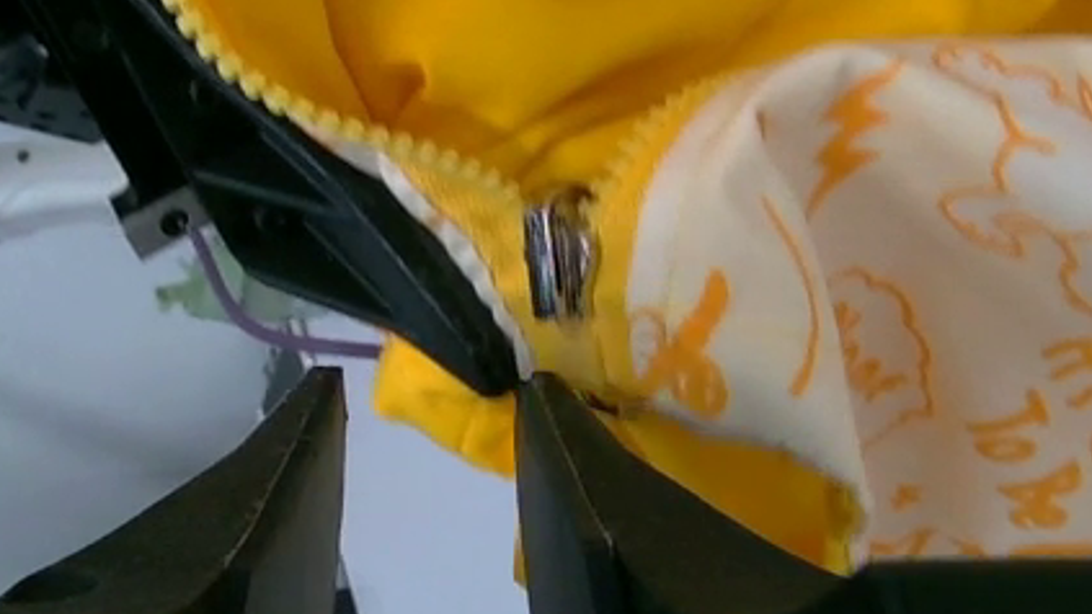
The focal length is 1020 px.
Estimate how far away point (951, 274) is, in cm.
14.6
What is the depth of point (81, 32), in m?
0.186
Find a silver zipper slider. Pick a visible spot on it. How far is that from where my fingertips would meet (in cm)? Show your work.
Where the fingertips would meet: at (431, 384), depth ≈ 14.9 cm
Silver zipper slider: at (561, 254), depth ≈ 14.1 cm
Ahead = object depth - fingertip depth = 14.1 - 14.9 = -0.8 cm
Right of the fingertips ≈ 1.8 cm
Down from the fingertips ≈ -1.9 cm
Distance = sqrt(ahead^2 + right^2 + down^2) = sqrt((-0.8)^2 + 1.8^2 + (-1.9)^2) = 2.7 cm
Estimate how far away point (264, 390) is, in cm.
117.6
